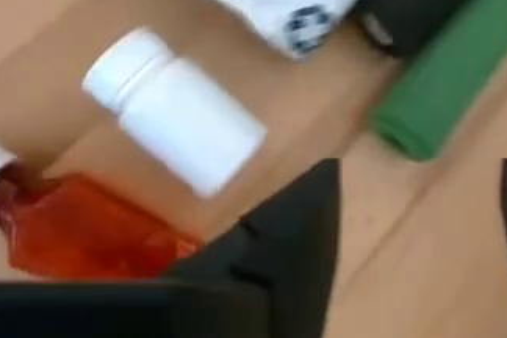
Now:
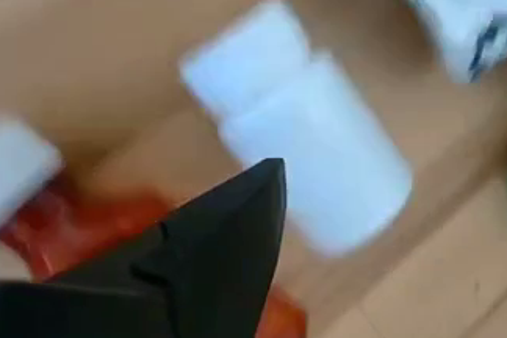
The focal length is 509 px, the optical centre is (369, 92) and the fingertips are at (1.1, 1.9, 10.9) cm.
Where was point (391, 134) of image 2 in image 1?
[244, 104]
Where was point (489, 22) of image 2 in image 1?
[292, 15]
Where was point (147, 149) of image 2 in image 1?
[81, 146]
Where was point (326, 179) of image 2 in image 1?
[191, 141]
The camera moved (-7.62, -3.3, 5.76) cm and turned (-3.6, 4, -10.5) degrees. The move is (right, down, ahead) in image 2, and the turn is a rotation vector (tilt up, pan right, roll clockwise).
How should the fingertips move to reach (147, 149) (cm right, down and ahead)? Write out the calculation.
Match in image 1: (81, 146)
Lens distortion: small
Without the rotation = (81, 146) rotated by (3.6, -4, 10.5) degrees = (30, 57)
Parallax in x = 30 − 147 = -117 px
Pixels from centre = 30 − 369 = -339 px
Depth = (focal length × move right − pixels from centre × move ahead) ÷ parallax = (509 × (-7.62) − (-339) × 5.76) ÷ (-117) = (-3878.58 − (-1952.64)) ÷ (-117) = -1925.94 ÷ (-117) = 16.5 cm
Right of the camera = (x − centre x) × depth ÷ focal length = (147 − 369) × 16.5 ÷ 509 = -7.2 cm
Down from the camera = (y − centre y) × depth ÷ focal length = (149 − 92) × 16.5 ÷ 509 = 1.8 cm
Offset = (right, down, depth) − fingertips = (-7.2, 1.8, 16.5) − (1.1, 1.9, 10.9) = (-8.3, -0.1, 5.6) cm
Between the fingers? no
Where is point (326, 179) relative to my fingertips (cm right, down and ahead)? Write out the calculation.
Match in image 1: (191, 141)
Lens distortion: small
Without the rotation = (191, 141) rotated by (3.6, -4, 10.5) degrees = (147, 73)
Parallax in x = 147 − 326 = -179 px
Pixels from centre = 147 − 369 = -222 px
Depth = (focal length × move right − pixels from centre × move ahead) ÷ parallax = (509 × (-7.62) − (-222) × 5.76) ÷ (-179) = (-3878.58 − (-1278.72)) ÷ (-179) = -2599.86 ÷ (-179) = 14.5 cm
Right of the camera = (x − centre x) × depth ÷ focal length = (326 − 369) × 14.5 ÷ 509 = -1.2 cm
Down from the camera = (y − centre y) × depth ÷ focal length = (179 − 92) × 14.5 ÷ 509 = 2.5 cm
Offset = (right, down, depth) − fingertips = (-1.2, 2.5, 14.5) − (1.1, 1.9, 10.9) = (-2.3, 0.6, 3.6) cm
Between the fingers? no
